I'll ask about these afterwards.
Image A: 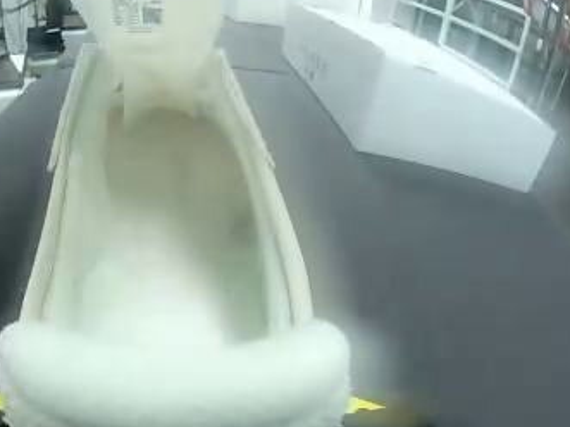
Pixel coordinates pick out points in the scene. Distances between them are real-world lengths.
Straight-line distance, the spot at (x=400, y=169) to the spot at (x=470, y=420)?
24.2 centimeters

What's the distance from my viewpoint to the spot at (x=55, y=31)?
175.7 centimeters

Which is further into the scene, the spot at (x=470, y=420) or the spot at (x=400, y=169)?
the spot at (x=400, y=169)

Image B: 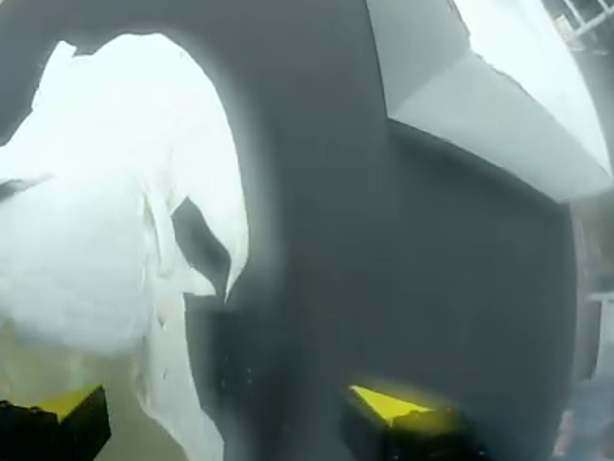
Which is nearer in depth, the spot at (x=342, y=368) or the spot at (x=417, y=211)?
the spot at (x=342, y=368)

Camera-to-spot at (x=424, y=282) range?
23.4 centimeters

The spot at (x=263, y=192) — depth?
20.3 centimeters

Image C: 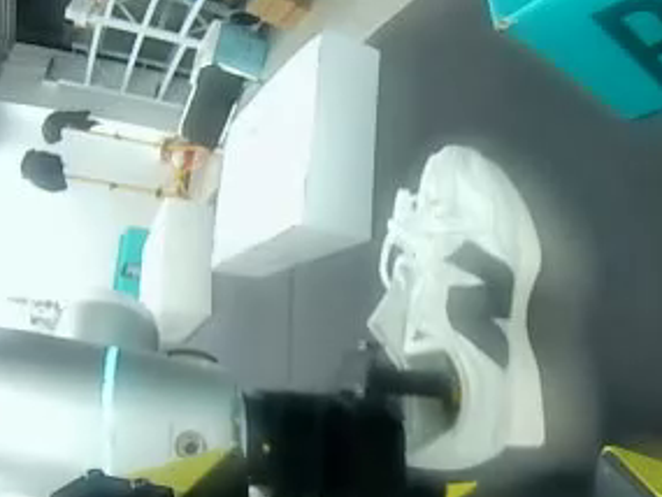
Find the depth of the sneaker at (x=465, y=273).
37.7 centimeters

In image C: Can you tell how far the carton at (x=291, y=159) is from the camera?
63.1 centimeters

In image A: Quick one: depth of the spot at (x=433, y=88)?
31.8 centimeters

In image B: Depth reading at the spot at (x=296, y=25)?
24.5 centimeters

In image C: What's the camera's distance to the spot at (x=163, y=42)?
442.0 centimeters

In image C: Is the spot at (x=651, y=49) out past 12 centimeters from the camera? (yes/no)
yes

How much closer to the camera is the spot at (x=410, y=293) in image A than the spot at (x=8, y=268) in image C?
362.7 centimeters

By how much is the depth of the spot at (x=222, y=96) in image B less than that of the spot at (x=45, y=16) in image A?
260.1 centimeters

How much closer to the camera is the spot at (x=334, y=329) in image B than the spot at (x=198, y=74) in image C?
149.7 centimeters

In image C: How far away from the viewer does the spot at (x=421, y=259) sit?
37.8 centimeters

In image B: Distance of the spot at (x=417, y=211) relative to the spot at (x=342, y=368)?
12.6 centimeters

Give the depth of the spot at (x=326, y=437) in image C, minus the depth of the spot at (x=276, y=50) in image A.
-36.1 centimeters

